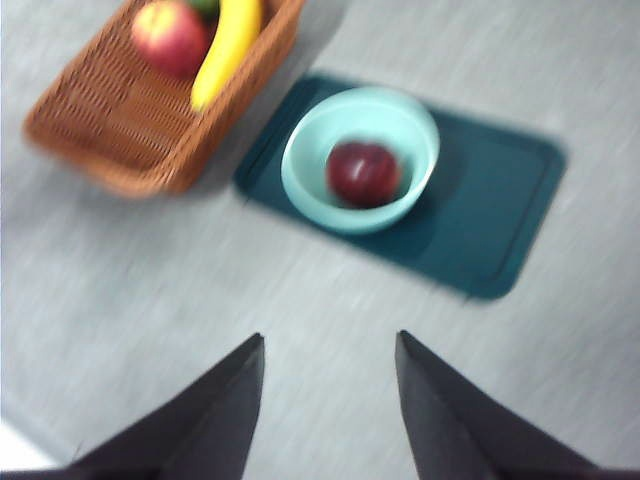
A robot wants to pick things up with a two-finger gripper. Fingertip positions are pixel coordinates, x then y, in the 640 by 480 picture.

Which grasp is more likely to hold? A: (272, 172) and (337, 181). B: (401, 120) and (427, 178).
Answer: A

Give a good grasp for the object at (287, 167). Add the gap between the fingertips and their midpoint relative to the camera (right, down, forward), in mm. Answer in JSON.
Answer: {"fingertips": [[393, 165], [444, 153]], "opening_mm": 43, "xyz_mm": [76, -66, 376]}

